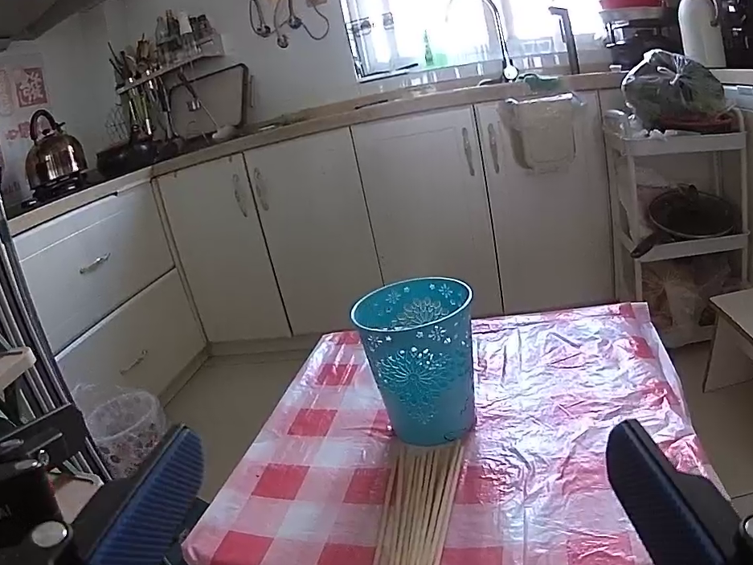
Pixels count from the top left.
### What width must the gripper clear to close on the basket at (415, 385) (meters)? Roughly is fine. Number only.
0.11

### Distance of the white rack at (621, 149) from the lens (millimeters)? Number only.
1143

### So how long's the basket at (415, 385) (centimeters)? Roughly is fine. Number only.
19

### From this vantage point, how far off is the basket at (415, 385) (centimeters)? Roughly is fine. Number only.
51

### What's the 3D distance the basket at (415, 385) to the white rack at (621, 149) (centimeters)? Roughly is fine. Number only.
95

